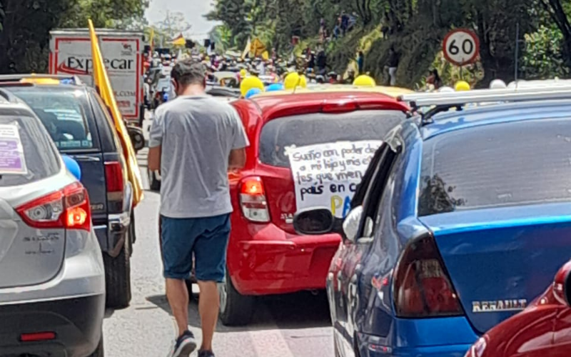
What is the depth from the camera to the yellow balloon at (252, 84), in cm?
1626.6
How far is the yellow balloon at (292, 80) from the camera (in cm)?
1493.0
